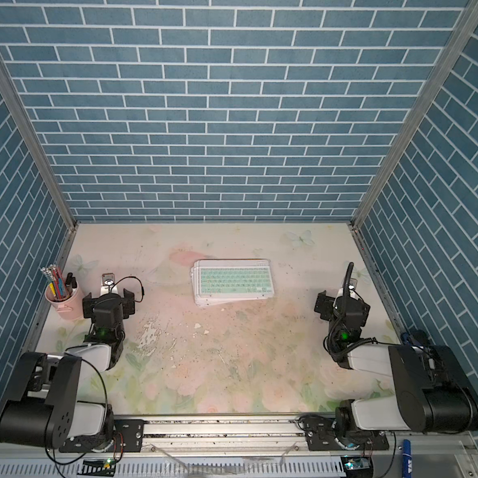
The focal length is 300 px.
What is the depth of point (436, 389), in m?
0.461
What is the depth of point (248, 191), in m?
1.154
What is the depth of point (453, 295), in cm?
79.3
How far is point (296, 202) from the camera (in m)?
1.198
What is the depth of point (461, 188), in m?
0.774
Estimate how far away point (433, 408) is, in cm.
43.4
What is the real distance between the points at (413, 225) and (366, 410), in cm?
62.0
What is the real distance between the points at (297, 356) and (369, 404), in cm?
29.1
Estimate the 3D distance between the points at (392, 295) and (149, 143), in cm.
99.7
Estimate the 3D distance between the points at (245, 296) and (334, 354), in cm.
34.5
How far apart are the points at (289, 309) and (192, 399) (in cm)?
41.7
